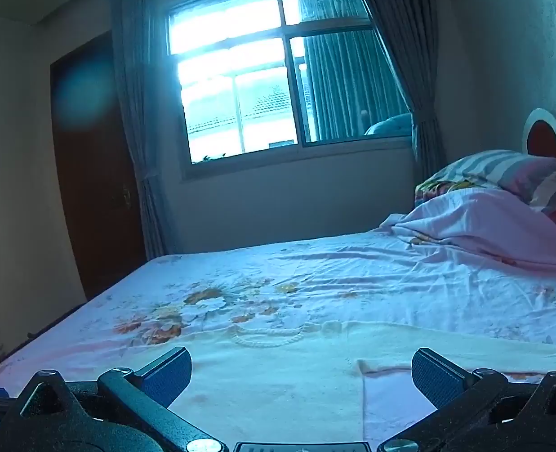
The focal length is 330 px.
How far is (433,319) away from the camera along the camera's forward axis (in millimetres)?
600

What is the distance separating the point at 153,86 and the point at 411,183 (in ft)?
6.37

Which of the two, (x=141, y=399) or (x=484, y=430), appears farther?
(x=141, y=399)

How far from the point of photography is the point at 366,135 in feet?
7.10

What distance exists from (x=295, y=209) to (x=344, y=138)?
23.20 inches

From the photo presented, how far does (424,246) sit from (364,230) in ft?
3.74

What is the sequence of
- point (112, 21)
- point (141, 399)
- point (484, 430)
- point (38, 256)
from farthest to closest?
point (38, 256)
point (112, 21)
point (141, 399)
point (484, 430)

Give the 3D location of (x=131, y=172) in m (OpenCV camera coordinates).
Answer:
(-1.109, -0.430, 2.374)

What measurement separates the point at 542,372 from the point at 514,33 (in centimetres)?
170.9

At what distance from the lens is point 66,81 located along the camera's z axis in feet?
7.80

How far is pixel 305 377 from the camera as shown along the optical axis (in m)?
0.50

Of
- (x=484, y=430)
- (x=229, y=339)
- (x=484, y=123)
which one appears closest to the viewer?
(x=484, y=430)

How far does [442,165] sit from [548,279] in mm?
1414

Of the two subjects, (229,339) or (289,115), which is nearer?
(229,339)

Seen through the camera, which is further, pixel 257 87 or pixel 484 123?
pixel 257 87

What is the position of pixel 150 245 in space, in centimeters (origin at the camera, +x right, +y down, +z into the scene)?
(-91.0, 12.2, 227.4)

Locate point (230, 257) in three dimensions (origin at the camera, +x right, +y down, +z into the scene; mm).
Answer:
(-210, 134, 1463)

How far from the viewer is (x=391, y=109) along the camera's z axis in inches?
86.89

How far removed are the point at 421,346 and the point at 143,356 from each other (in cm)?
57.9

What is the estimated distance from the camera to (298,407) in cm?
43.1

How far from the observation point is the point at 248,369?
1.804 ft

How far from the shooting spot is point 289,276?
1.03m

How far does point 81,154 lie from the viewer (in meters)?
2.44
